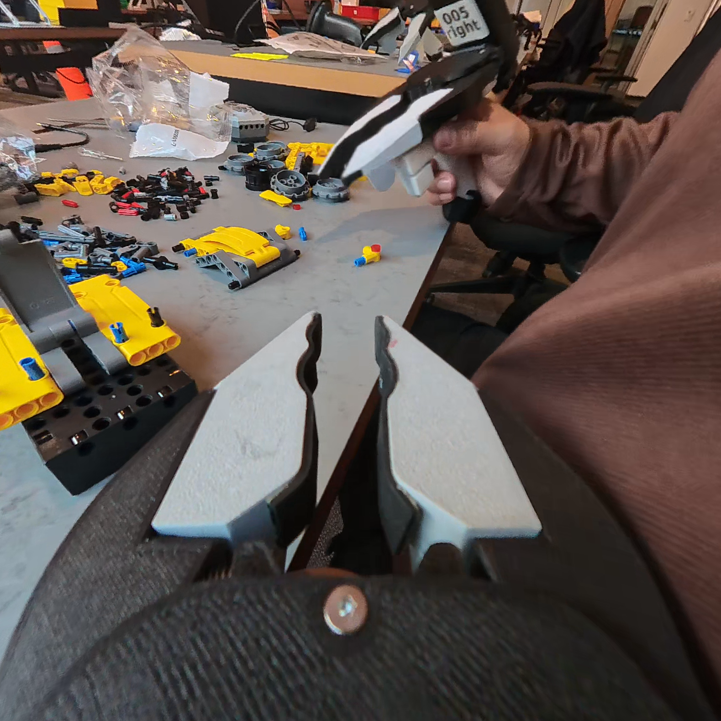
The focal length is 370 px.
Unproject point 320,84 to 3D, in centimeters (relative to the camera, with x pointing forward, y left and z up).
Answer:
(62.0, 6.9, 47.3)

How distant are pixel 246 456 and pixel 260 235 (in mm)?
232

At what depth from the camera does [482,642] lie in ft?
0.157

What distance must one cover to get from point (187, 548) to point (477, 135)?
1.120ft

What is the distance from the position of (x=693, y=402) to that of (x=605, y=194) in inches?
11.61

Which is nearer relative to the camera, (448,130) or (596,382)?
(596,382)

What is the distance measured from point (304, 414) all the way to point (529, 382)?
13.1 centimetres

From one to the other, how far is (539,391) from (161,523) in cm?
15.8

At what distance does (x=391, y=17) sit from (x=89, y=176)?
2.338 ft

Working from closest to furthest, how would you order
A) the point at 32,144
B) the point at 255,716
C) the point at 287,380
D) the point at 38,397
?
the point at 255,716, the point at 287,380, the point at 38,397, the point at 32,144

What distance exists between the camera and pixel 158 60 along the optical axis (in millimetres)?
459

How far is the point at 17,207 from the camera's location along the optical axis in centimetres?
32.1

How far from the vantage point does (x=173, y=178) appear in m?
0.376

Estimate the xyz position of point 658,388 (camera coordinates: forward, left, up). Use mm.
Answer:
(114, -90, -9)

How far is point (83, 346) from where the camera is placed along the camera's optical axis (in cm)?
16.0

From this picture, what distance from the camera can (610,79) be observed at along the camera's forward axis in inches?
91.01

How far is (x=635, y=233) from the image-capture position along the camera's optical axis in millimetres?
179

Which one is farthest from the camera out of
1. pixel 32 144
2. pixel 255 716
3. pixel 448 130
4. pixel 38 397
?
pixel 32 144

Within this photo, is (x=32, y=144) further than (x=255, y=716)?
Yes

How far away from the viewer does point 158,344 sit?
6.39 inches

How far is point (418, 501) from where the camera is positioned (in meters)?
0.069

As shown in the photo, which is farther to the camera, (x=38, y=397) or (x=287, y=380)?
(x=38, y=397)

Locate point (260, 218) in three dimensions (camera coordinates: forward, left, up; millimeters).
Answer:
(342, 95, 134)
